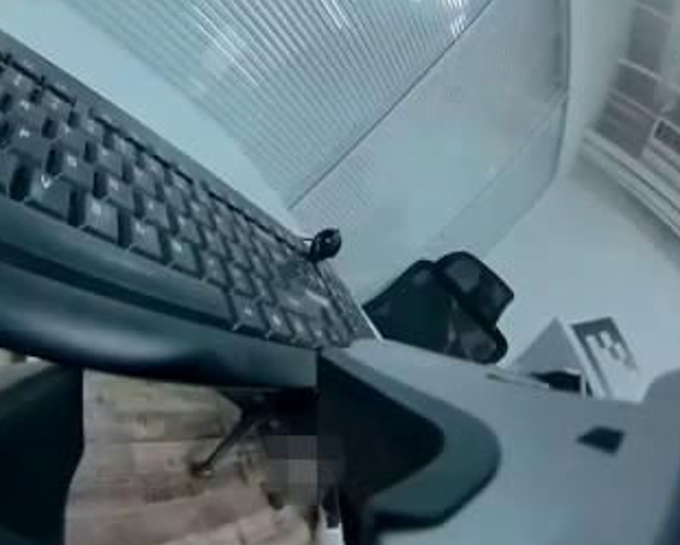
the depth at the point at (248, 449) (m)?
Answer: 1.298 m, roughly.
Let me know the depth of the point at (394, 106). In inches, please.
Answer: The depth is 41.5 in.
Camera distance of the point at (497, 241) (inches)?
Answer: About 116.9 in.
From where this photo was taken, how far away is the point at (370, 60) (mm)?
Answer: Its depth is about 864 mm.
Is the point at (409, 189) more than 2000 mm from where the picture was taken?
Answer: Nope.
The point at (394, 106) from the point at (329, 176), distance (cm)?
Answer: Somewhere around 32.0 cm.
